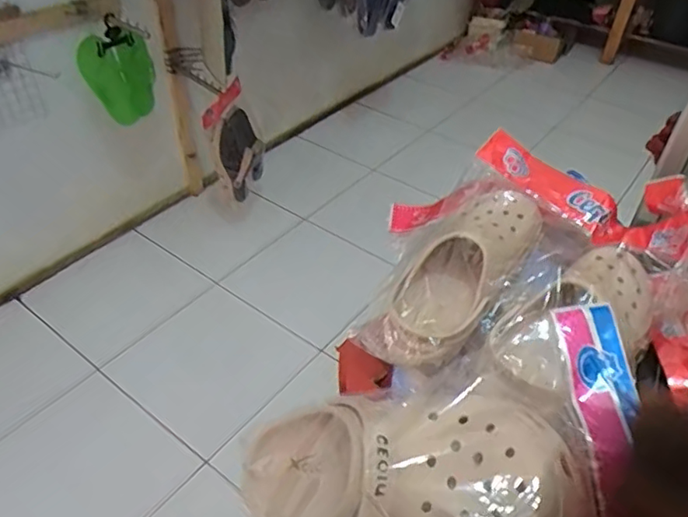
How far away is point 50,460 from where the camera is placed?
4.609 ft

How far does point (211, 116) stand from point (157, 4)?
1.101 ft

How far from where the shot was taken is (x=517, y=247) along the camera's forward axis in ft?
1.94

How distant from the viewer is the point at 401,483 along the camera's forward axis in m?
0.33

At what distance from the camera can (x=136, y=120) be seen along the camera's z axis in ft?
5.40

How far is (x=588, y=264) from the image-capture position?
0.57 metres

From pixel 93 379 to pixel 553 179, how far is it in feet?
4.23

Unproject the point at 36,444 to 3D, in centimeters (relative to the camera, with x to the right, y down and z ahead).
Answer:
(-76.9, 46.5, 140.4)

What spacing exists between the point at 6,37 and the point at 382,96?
1632 millimetres

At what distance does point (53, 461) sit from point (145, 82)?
101.9 centimetres

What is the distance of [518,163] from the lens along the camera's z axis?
0.68m

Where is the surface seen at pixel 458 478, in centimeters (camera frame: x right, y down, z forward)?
(6.9, 13.3, 33.9)

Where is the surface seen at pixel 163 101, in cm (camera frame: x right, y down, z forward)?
(-53.3, -46.3, 165.9)

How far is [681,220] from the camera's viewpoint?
579 millimetres

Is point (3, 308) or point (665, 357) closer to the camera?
point (665, 357)

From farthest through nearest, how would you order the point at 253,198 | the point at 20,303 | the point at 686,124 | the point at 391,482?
the point at 253,198 → the point at 20,303 → the point at 686,124 → the point at 391,482

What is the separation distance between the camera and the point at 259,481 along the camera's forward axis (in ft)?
1.38

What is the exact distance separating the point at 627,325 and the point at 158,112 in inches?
59.31

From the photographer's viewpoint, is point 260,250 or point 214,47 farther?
point 260,250

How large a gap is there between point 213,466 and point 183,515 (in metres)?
0.12

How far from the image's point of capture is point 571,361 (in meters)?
0.35

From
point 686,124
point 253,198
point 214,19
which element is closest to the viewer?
point 686,124

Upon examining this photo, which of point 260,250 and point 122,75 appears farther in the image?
point 260,250
